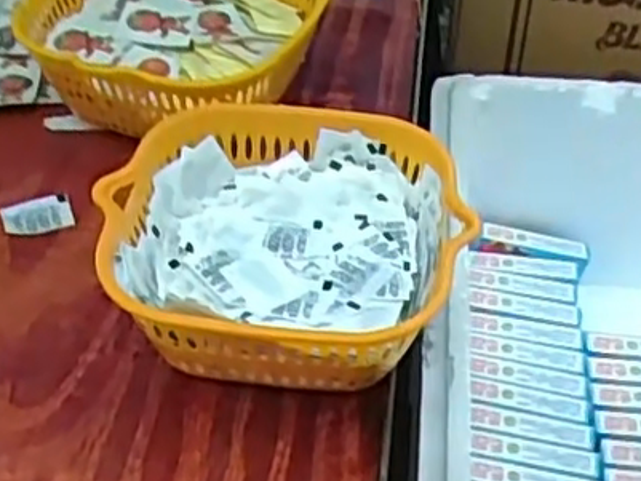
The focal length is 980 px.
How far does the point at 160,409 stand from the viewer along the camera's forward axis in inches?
15.62

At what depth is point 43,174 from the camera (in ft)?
1.671

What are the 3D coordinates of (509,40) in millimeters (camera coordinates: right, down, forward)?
(204, -216, 1054)

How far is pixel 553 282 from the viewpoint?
0.759 meters

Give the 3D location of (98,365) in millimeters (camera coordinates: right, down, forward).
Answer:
(-93, 52, 416)

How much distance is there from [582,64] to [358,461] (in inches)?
18.28

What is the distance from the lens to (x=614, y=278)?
32.37 inches

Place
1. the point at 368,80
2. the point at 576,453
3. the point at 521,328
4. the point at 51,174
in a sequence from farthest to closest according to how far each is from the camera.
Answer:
1. the point at 521,328
2. the point at 576,453
3. the point at 368,80
4. the point at 51,174

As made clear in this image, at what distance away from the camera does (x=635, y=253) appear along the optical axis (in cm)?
80.4

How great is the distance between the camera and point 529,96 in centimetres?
70.7

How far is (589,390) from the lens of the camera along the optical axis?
0.683 metres

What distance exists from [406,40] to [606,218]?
0.262 metres

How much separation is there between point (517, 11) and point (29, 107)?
0.608 meters

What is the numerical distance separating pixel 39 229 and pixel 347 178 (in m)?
0.153

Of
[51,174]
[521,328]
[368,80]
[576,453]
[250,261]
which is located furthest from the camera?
[521,328]

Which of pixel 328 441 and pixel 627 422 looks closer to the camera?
pixel 328 441

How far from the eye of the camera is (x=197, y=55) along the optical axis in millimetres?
509

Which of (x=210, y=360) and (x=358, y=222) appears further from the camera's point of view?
(x=358, y=222)

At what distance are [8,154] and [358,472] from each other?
0.876 feet

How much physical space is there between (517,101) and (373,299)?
35.9 cm

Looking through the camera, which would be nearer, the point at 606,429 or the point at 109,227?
the point at 109,227

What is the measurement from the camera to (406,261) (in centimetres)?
41.4

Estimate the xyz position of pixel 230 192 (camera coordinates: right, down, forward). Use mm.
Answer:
(-40, -22, 446)
